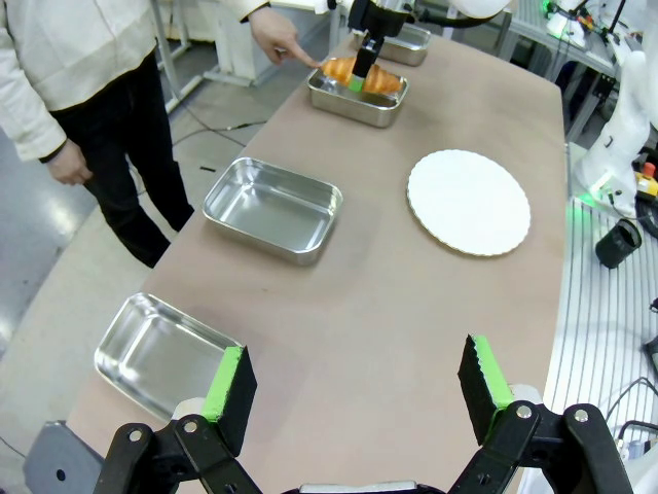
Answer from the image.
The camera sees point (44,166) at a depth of 176.5 cm.
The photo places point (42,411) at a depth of 115.9 cm.
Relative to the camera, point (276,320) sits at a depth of 49.0 cm.
